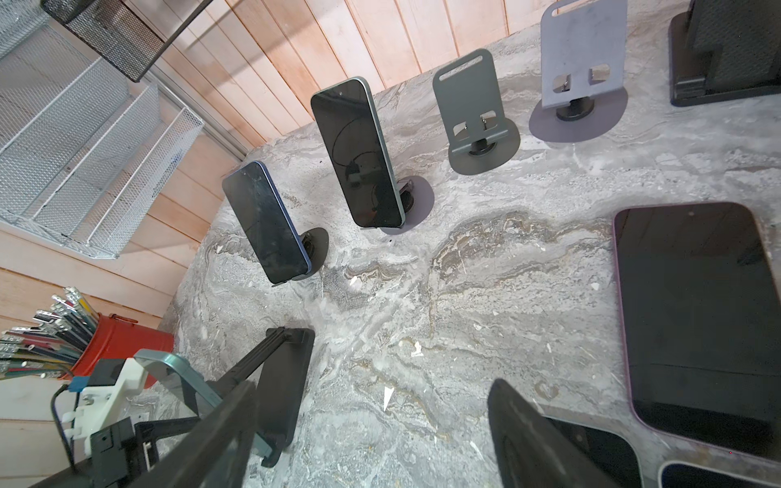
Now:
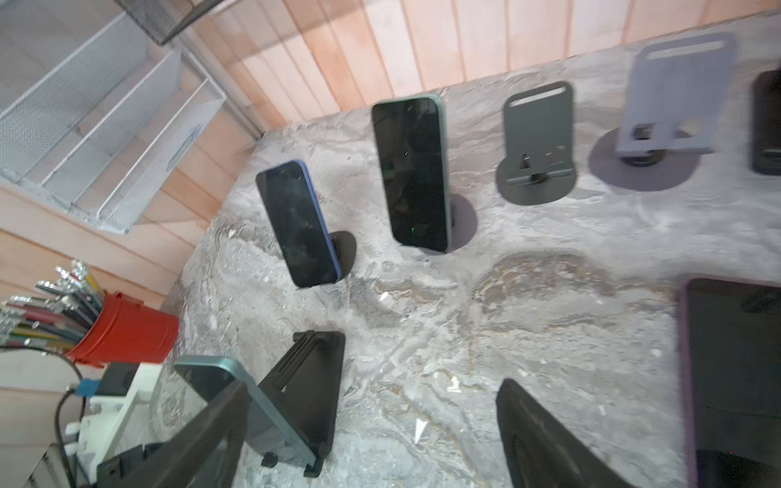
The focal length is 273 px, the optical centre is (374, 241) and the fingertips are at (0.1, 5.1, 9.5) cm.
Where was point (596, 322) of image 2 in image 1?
[541, 268]
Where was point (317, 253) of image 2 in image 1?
[285, 247]
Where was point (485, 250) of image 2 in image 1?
[441, 222]
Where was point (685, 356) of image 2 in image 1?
[618, 284]
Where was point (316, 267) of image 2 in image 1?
[284, 260]
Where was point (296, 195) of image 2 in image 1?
[260, 195]
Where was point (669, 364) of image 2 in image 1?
[607, 295]
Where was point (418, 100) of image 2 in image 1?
[348, 84]
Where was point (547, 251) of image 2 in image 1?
[495, 212]
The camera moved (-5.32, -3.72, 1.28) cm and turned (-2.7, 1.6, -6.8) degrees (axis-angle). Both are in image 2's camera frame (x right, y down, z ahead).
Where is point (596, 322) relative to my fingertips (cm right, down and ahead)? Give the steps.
Same point in image 1: (541, 268)
Lens distortion: small
With the camera's turn undone = (541, 268) rotated by (2.7, -1.6, 6.8) degrees = (526, 273)
Shift in x = 526 - 596 = -70 px
Pixels from centre = 526 - 374 = 152 px
Depth = (focal length × move right - pixels from centre × move ahead) / shift = (273 × (-5.32) - 152 × 1.28) / (-70) = (-1452.36 - 194.56) / (-70) = -1646.92 / (-70) = 23.5 cm
Right of the camera ≈ 19.2 cm
Down from the camera ≈ 6.5 cm
Offset = (right, down, depth) - fingertips = (19.2, 6.5, 23.5) - (0.1, 5.1, 9.5) = (19.1, 1.4, 14.0) cm
Is that point where the fingertips would close? no
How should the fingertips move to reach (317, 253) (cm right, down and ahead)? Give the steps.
Same point in image 1: (285, 247)
Lens distortion: small
With the camera's turn undone = (285, 247) rotated by (2.7, -1.6, 6.8) degrees = (277, 223)
Shift in x = 277 - 317 = -40 px
Pixels from centre = 277 - 374 = -97 px
Depth = (focal length × move right - pixels from centre × move ahead) / shift = (273 × (-5.32) - (-97) × 1.28) / (-40) = (-1452.36 - (-124.16)) / (-40) = -1328.2 / (-40) = 33.2 cm
Right of the camera = (x - centre x) × depth / focal length = (317 - 374) × 33.2 / 273 = -6.9 cm
Down from the camera = (y - centre y) × depth / focal length = (253 - 241) × 33.2 / 273 = 1.5 cm
Offset = (right, down, depth) - fingertips = (-6.9, 1.5, 33.2) - (0.1, 5.1, 9.5) = (-7.0, -3.6, 23.7) cm
Is that point where the fingertips would close? no
